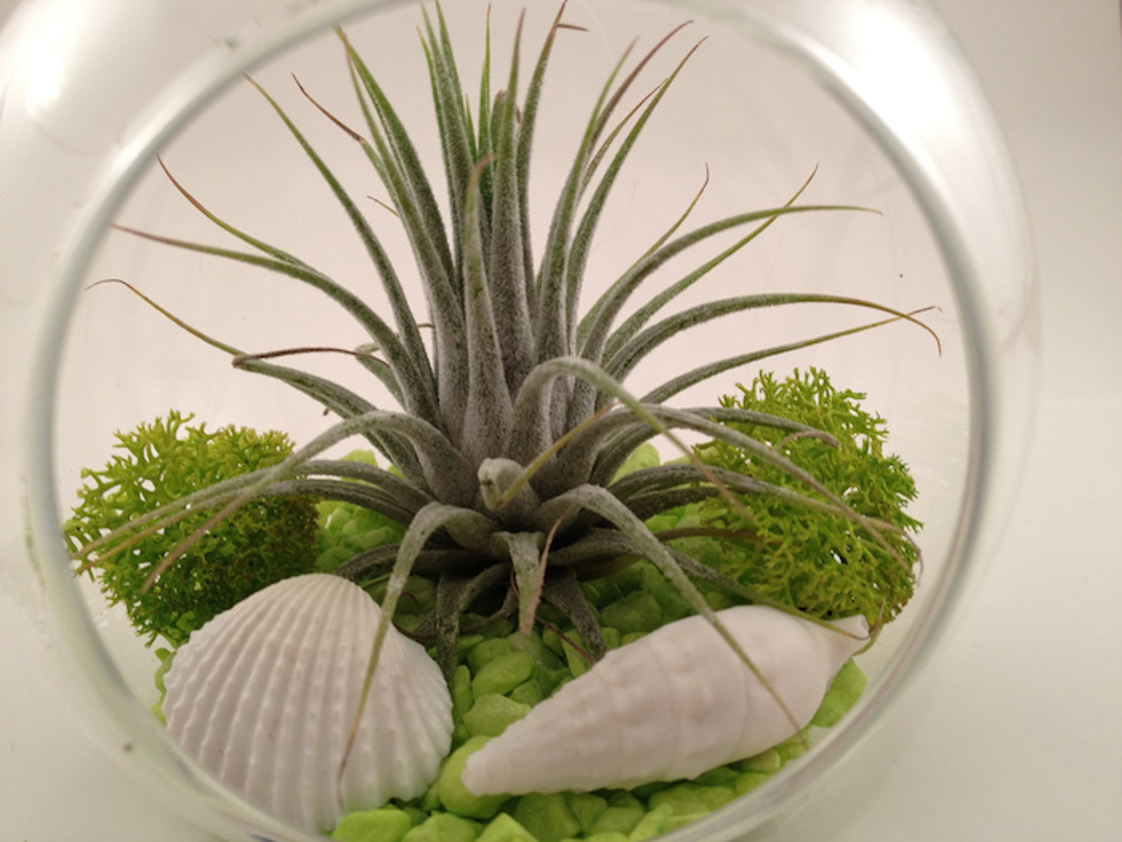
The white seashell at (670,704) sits 6.5 inches from the camera.
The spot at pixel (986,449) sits 6.5 inches from the camera.
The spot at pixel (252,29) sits 6.3 inches from the camera.
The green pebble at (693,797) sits 6.7 inches from the camera.
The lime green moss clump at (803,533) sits 7.0 inches from the camera.
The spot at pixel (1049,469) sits 9.7 inches from the camera.
